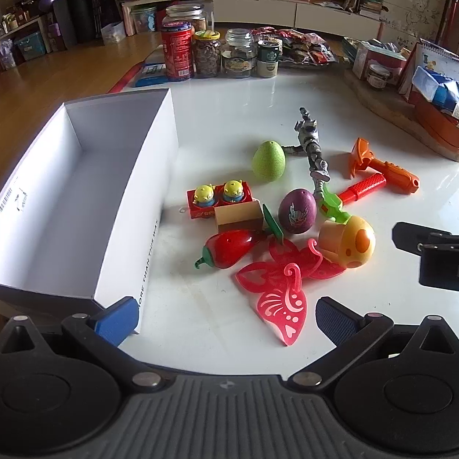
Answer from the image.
the green egg width estimate = 4.7 centimeters
the green egg camera distance = 36.1 centimeters
depth to the red handle at (376, 181) = 38.7 centimeters
the white box z-depth = 34.4 centimeters
